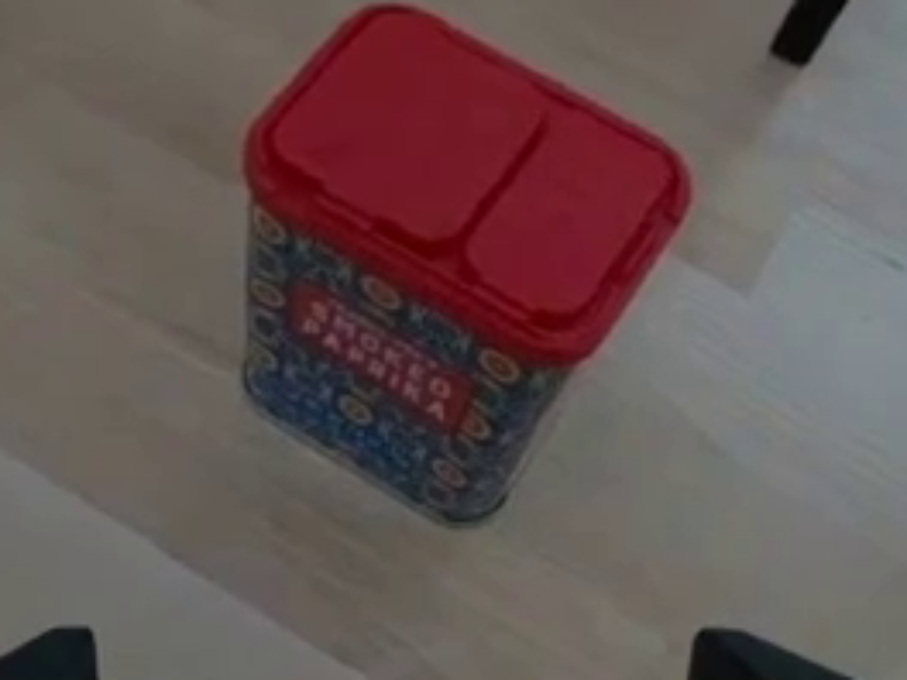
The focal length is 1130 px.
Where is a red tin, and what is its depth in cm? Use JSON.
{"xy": [462, 252], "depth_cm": 17.7}
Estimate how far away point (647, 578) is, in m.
0.243
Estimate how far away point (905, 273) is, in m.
0.278
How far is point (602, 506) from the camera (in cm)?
24.9
